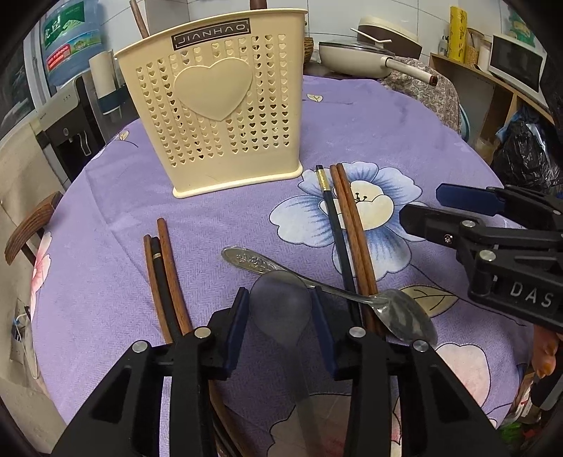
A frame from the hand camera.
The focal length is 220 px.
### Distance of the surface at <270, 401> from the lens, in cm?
Roughly 9.1 centimetres from the viewpoint.

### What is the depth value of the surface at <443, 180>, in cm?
18.7 centimetres.

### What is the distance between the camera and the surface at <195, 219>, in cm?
It's 17.7 centimetres away.

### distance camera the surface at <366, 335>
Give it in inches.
I'd say 2.9 inches.

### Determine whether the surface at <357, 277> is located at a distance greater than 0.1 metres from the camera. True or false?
True.

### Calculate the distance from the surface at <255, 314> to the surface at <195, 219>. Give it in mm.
Straight line: 101 millimetres.

